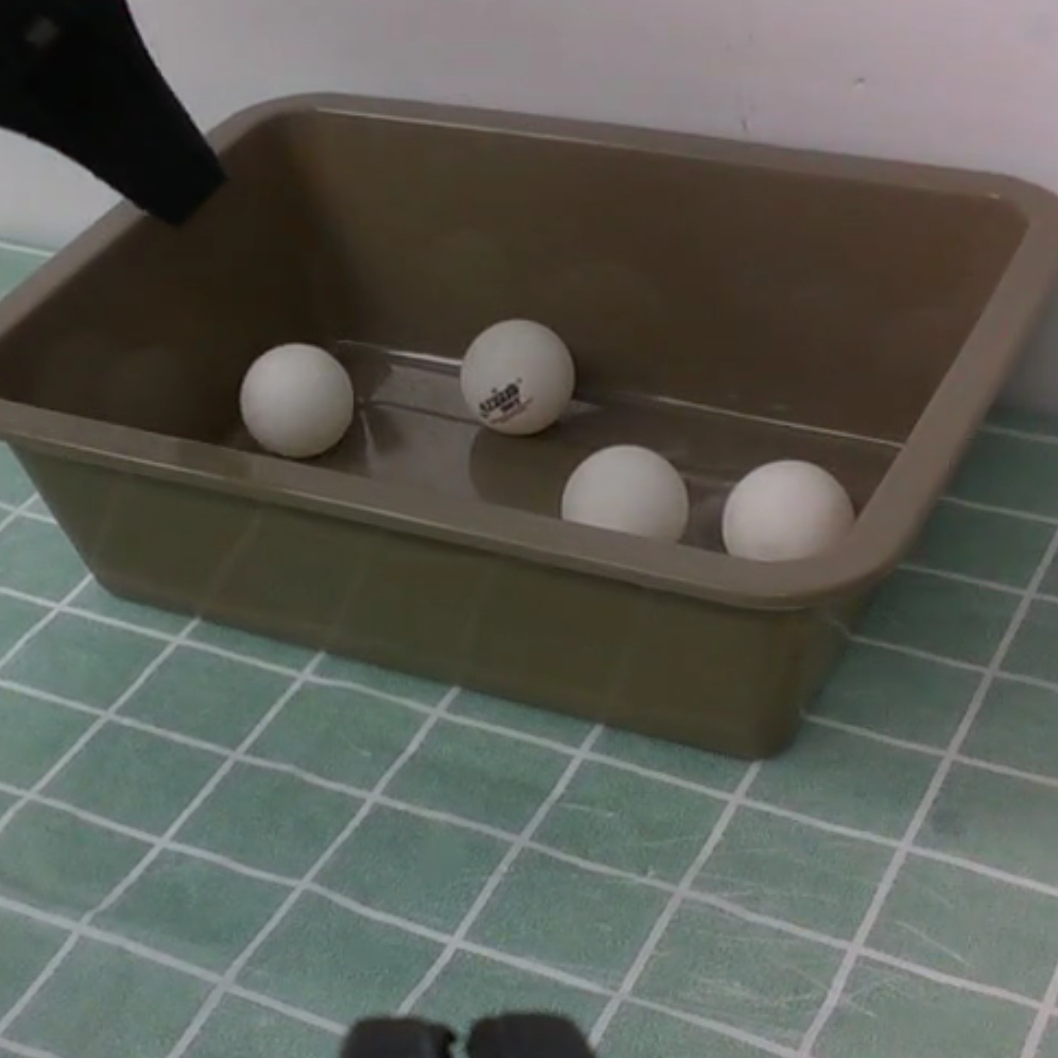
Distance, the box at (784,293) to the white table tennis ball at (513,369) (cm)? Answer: about 9.6 cm
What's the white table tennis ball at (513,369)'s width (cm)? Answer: about 4.0 cm
